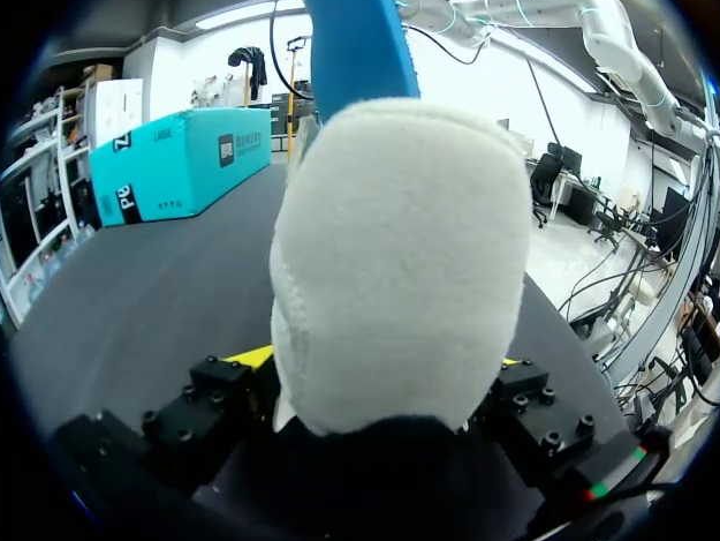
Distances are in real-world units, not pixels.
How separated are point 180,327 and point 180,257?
4.18 inches

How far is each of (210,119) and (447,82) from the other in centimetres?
316.0

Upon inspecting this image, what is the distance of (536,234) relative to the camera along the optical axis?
220.3 centimetres

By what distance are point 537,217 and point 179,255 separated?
3.373 metres

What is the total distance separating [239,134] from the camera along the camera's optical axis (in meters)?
0.378

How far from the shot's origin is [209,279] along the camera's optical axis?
7.08 inches

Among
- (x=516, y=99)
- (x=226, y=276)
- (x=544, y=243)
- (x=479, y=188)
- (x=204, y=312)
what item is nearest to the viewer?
(x=479, y=188)

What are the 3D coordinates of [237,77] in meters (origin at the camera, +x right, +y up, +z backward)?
(-1.597, 2.436, -2.067)

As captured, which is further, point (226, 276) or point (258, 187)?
point (258, 187)

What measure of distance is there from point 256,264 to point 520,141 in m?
3.690

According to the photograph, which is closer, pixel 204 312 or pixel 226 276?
pixel 204 312

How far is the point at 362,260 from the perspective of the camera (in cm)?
4.4

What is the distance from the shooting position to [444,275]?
0.138ft

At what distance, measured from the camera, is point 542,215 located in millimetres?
2512

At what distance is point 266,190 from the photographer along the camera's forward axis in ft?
1.248

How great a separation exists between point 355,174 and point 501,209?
0.028 meters

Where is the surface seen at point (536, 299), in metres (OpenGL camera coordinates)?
(0.162, -0.028, -0.179)

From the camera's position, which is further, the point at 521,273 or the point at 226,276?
the point at 226,276

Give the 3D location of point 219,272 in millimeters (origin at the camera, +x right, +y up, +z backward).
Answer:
(-124, -3, -189)

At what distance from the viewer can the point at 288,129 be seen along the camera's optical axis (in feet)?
7.292

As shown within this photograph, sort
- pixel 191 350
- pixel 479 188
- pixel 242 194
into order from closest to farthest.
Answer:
pixel 479 188 → pixel 191 350 → pixel 242 194

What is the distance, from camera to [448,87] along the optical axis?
7.376ft

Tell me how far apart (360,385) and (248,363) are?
5.1 centimetres
